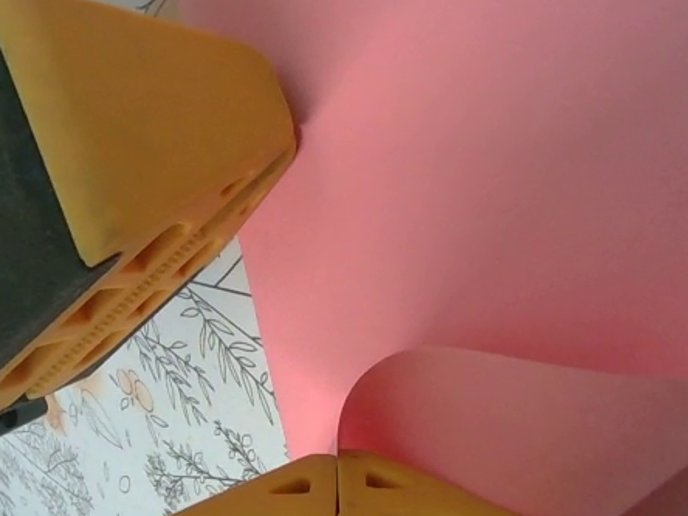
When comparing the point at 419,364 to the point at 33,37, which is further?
the point at 419,364

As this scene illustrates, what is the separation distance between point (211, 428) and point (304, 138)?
8.2cm

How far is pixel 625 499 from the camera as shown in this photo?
0.070 meters

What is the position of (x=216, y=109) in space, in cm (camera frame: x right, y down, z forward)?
(-1.7, -2.0, 8.2)

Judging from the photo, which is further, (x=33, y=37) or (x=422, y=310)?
(x=422, y=310)

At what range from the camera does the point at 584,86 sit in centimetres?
6.7

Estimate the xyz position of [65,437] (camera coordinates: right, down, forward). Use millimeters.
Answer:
(-106, 69, 230)

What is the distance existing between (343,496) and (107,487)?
0.169 metres

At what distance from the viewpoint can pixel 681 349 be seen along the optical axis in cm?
6.7

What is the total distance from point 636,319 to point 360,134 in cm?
4.5

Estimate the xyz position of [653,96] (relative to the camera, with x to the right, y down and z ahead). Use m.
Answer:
(0.032, -0.017, 0.063)

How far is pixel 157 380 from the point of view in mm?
161

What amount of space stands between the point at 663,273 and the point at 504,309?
0.020 m

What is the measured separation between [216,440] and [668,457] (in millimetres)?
107

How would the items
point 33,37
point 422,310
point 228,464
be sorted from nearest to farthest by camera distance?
point 33,37
point 422,310
point 228,464

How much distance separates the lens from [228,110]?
0.273 feet

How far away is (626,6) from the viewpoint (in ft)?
0.204

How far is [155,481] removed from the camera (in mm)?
181

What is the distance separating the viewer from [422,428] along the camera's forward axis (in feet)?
0.291

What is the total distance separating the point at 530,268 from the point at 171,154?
1.83 inches

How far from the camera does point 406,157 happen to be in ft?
0.279

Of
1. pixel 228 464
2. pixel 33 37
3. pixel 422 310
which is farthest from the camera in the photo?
pixel 228 464
